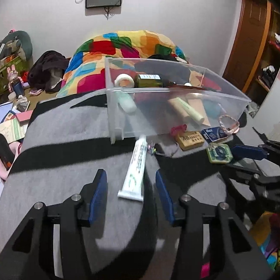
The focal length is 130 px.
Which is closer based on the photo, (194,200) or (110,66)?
(194,200)

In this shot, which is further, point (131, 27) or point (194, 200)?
point (131, 27)

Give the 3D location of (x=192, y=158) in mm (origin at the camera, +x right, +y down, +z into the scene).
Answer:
(70, 25, 165)

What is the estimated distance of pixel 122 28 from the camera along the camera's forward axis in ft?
3.869

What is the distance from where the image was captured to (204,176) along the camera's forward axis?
0.484 feet

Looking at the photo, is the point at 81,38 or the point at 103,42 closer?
the point at 103,42

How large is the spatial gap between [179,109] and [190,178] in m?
0.085

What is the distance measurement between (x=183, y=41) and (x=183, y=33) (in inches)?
5.27

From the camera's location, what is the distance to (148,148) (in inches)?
6.69

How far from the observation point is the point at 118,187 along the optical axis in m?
0.131

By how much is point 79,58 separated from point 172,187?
0.795 metres

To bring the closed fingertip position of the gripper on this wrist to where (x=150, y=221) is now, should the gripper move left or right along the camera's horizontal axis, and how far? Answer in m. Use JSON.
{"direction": "right", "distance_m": 0.019}

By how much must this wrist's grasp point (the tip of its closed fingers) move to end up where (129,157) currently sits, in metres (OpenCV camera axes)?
(-0.004, -0.012, 0.028)

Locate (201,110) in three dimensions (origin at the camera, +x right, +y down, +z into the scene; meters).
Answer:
(0.087, -0.042, 0.169)

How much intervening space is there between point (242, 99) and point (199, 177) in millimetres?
157

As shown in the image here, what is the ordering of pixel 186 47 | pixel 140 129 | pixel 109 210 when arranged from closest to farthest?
pixel 109 210
pixel 140 129
pixel 186 47

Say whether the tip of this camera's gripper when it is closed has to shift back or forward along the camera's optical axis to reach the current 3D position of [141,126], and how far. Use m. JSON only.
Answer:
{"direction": "forward", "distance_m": 0.037}

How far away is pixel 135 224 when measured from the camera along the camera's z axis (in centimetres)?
10.5

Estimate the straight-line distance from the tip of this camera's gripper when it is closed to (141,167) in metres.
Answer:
0.014

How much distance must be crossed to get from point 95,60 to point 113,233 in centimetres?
71.9

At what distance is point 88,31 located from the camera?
1.103 m

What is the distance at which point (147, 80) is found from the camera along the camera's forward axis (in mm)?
241

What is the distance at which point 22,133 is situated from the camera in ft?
1.385

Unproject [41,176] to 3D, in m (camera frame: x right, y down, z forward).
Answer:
(-0.115, 0.043, 0.121)

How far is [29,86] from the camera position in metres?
0.725

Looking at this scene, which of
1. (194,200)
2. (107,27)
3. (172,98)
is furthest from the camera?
(107,27)

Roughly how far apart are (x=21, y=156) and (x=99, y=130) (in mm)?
126
